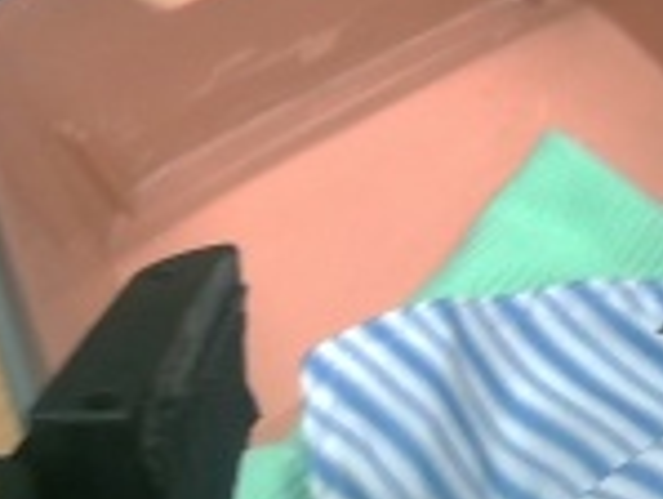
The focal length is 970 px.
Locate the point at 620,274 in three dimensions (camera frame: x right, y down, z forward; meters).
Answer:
(0.070, 0.006, 0.230)

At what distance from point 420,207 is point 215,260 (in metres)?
0.183

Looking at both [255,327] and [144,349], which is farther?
[255,327]

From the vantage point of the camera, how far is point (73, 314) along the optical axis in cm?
22.8

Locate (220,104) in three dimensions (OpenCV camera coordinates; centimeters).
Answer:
(-3.4, -4.4, 31.0)

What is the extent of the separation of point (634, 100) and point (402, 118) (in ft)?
0.232

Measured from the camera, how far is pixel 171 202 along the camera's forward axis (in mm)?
311

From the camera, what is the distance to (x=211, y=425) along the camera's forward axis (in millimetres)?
91

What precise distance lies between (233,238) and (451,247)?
0.067 metres

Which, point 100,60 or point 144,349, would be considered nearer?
point 144,349

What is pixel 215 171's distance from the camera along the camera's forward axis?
31.2 centimetres

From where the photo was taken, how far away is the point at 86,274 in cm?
27.0

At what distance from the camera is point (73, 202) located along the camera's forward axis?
0.955 ft

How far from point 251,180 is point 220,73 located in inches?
1.31

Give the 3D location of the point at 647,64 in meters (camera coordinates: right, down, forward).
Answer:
(0.097, -0.056, 0.295)

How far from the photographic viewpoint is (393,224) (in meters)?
0.283

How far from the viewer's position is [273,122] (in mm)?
317

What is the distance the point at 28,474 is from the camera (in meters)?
0.075

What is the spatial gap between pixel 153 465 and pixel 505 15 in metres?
0.273
